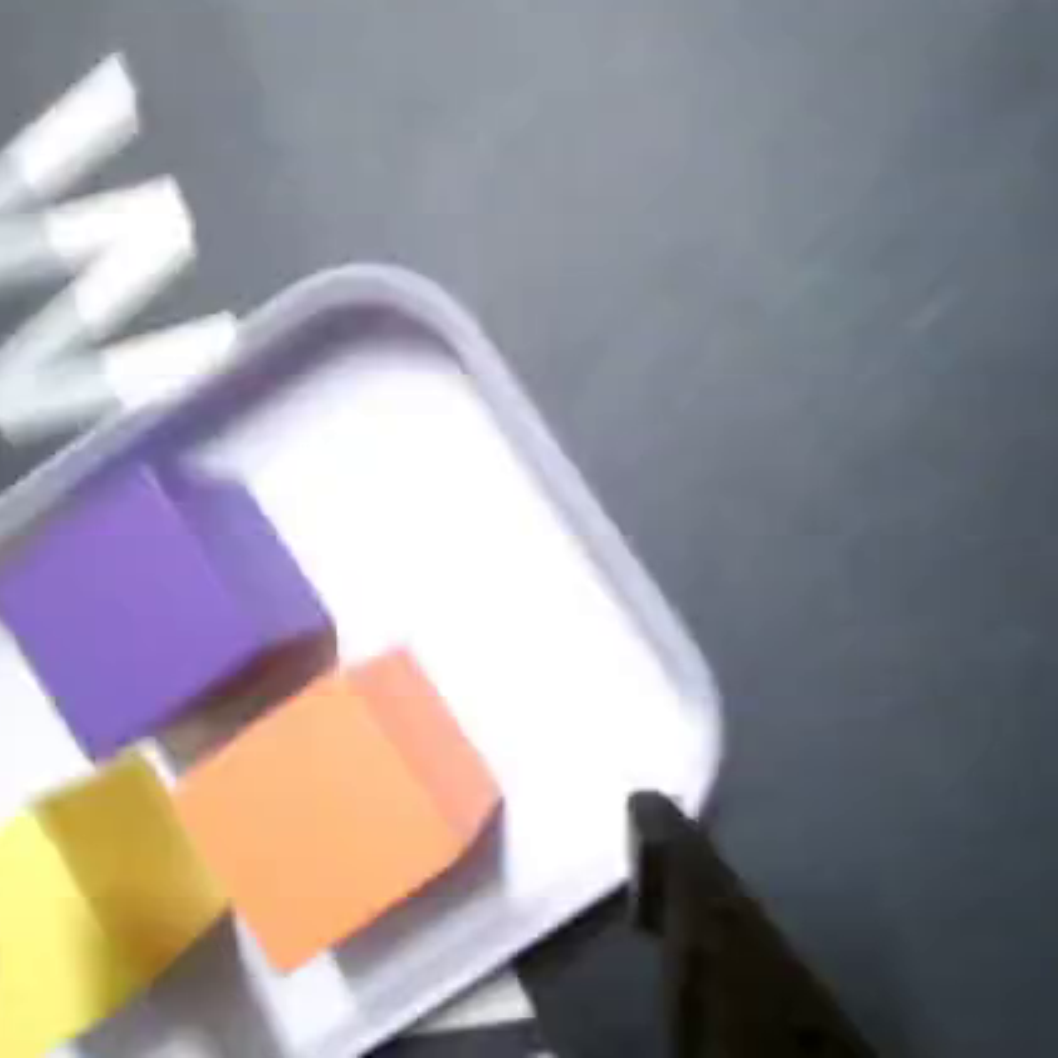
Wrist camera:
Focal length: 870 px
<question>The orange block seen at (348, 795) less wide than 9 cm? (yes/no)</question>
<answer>yes</answer>
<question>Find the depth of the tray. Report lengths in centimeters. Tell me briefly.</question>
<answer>14.4 cm, roughly.</answer>
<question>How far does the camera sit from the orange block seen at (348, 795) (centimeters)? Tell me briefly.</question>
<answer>Maybe 11.4 cm.</answer>
